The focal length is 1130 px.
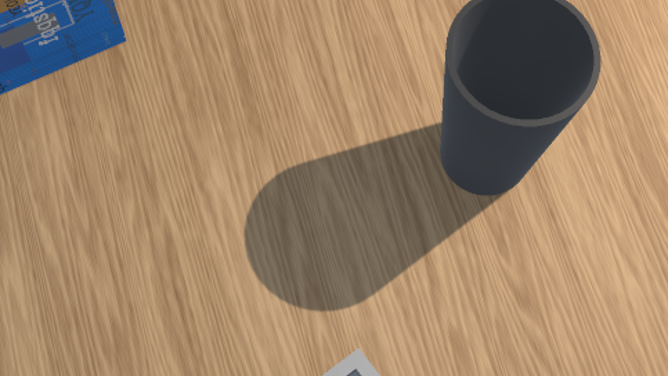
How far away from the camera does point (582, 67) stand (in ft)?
1.601

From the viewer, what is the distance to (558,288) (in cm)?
55.8

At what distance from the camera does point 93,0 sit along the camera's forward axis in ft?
1.803

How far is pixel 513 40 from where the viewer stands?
0.519 m

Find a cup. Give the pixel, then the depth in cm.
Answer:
(516,78), 54.6 cm

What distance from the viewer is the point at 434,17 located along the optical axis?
1.993ft

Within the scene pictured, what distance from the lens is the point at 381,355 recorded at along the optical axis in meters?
0.545

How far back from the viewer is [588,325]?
55.1 centimetres
